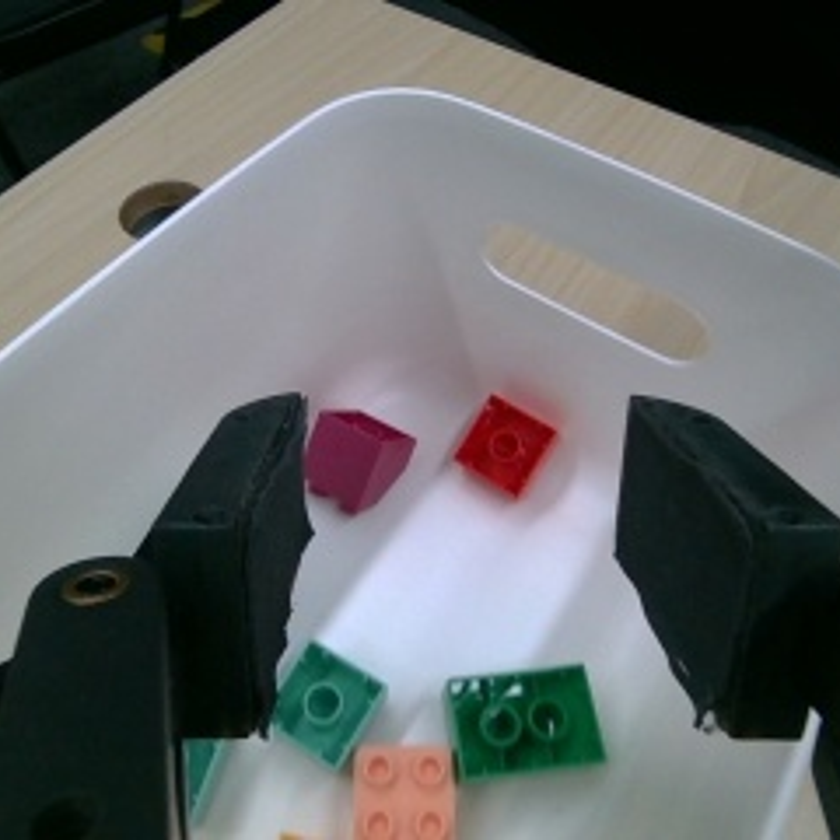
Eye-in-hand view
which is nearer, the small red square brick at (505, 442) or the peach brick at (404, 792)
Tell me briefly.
Should be the peach brick.
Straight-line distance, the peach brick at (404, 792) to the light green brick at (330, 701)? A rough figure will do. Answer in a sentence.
They're about 4 cm apart.
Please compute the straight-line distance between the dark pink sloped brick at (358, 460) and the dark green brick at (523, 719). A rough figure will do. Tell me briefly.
Roughly 11 cm.
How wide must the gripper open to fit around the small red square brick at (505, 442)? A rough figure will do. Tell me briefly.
Probably around 3 cm.
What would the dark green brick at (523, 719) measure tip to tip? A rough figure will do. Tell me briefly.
About 5 cm, I think.
